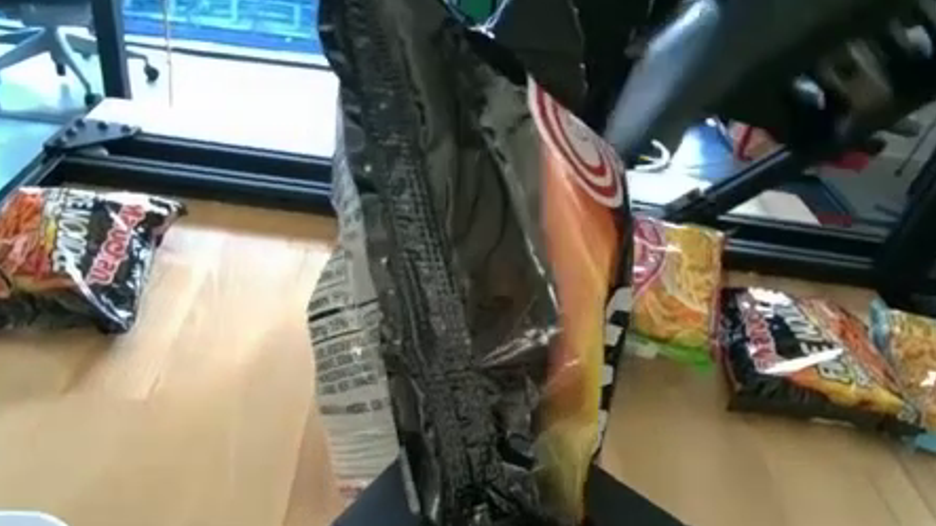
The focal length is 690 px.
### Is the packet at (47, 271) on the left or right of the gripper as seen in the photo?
left

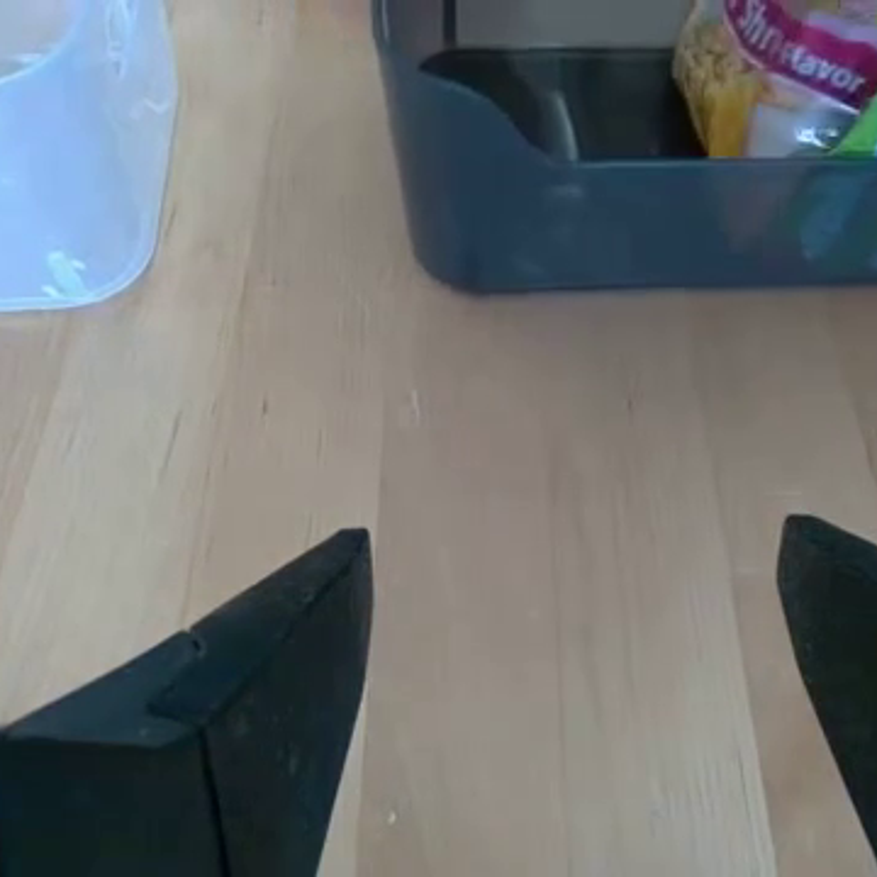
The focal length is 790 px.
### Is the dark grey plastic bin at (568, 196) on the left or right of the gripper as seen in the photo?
right

